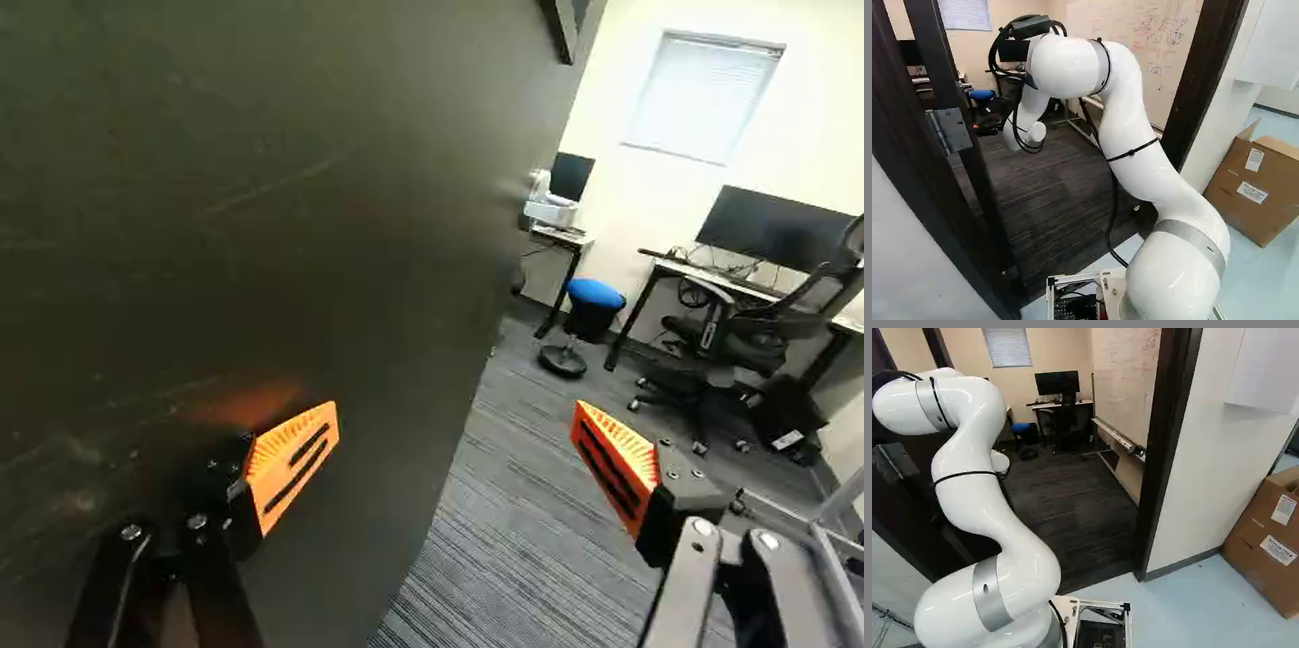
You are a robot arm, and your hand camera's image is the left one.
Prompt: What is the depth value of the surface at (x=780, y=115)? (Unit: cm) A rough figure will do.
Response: Estimated at 187 cm.

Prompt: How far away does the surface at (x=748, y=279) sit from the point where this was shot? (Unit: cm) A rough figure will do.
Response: I'd estimate 210 cm.

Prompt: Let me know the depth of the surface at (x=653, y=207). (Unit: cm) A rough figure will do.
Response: Its depth is about 234 cm.

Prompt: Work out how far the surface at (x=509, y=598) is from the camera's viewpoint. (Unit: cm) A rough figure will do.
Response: Around 91 cm.

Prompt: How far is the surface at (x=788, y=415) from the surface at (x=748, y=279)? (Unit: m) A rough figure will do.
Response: It comes to 0.88 m.

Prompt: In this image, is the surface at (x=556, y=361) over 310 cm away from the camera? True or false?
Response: False

